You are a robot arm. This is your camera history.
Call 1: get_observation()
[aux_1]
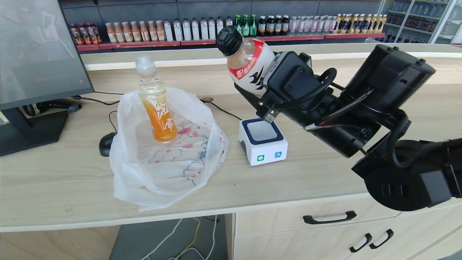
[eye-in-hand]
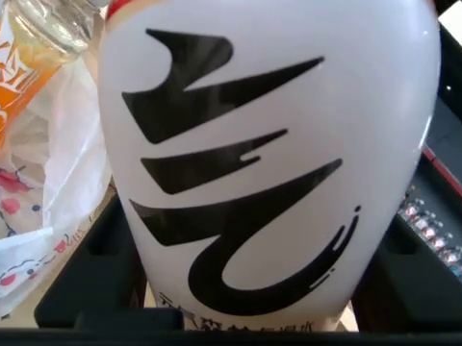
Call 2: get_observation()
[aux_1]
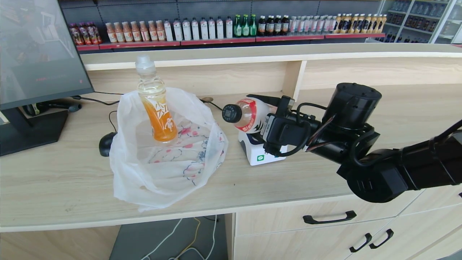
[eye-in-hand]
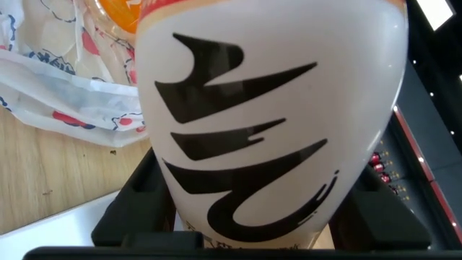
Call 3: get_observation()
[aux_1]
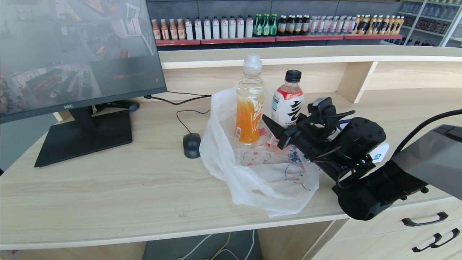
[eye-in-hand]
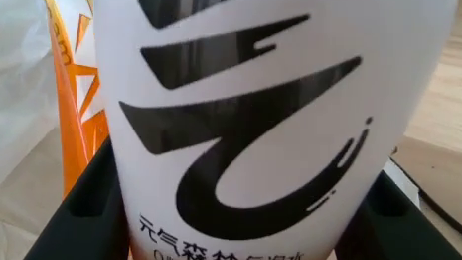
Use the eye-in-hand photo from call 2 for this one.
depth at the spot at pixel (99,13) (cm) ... 23
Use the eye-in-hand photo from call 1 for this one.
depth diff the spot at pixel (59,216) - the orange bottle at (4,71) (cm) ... 5
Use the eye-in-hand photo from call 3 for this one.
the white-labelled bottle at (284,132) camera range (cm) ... 6
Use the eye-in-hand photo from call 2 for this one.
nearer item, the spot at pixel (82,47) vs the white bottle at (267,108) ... white bottle at (267,108)
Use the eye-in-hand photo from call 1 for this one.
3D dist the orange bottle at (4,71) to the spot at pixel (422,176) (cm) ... 267
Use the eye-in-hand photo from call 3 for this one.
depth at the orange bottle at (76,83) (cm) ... 12
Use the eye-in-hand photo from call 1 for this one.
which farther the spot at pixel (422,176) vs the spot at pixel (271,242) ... spot at pixel (422,176)
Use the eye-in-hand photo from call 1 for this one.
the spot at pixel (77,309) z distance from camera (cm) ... 6
